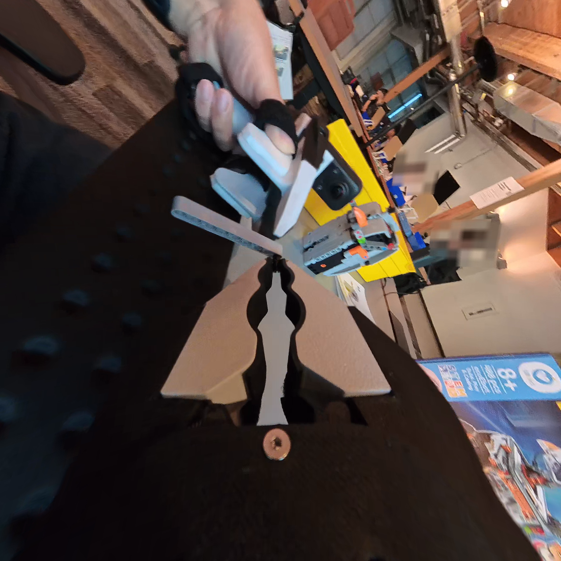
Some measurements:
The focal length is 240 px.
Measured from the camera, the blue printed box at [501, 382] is 355mm away.
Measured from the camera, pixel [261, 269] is 121mm away.
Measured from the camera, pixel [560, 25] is 3483mm away.
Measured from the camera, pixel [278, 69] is 1225mm away.
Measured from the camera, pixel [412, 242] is 2121mm away.
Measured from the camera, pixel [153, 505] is 42mm away.
